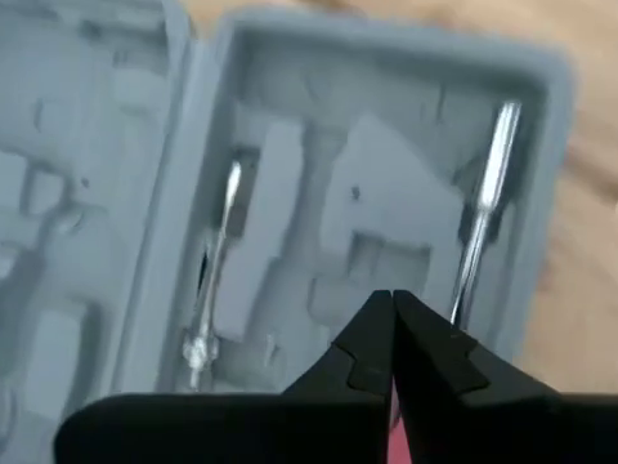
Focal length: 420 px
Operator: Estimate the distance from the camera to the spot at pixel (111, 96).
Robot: It's 17.8 centimeters away.
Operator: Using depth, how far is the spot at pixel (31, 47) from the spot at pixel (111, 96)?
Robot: Approximately 4.8 centimeters.
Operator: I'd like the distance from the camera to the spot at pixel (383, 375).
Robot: I'd say 6.2 centimeters.
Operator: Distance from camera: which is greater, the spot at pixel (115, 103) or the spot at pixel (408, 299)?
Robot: The spot at pixel (115, 103) lies farther out.
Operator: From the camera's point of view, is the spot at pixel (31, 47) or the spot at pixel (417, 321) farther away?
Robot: I think the spot at pixel (31, 47).
